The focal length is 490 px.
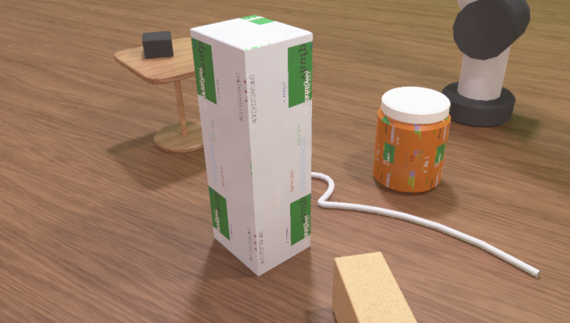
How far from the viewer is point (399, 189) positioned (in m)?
0.570

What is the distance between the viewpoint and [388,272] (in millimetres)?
384

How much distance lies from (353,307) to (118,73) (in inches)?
29.54

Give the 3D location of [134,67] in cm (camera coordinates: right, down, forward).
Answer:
(-18.5, -11.6, 60.7)

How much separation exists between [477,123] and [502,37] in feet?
0.419

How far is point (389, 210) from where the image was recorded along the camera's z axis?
21.13 inches

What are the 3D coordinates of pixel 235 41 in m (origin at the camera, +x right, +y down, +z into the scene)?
(-0.037, -0.091, 0.370)

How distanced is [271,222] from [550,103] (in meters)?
0.581

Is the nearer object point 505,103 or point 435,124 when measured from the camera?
point 435,124

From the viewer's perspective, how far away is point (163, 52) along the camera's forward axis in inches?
24.96

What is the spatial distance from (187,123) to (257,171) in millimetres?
352

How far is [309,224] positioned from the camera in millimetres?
482

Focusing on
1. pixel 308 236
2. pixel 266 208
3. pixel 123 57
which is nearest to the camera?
pixel 266 208

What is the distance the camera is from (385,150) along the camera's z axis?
560mm

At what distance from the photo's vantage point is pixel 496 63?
69.2 cm

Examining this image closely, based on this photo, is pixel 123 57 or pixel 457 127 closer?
pixel 123 57

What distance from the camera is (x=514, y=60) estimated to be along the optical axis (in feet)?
3.185
